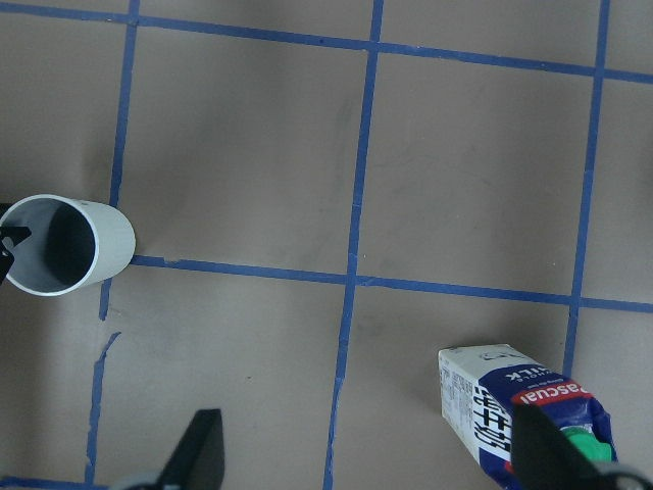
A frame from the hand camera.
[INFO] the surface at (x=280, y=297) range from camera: 484 millimeters
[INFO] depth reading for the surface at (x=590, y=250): 496 millimeters
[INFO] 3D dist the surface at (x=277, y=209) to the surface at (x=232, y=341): 142 millimeters
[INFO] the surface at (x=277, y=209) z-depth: 481 millimeters
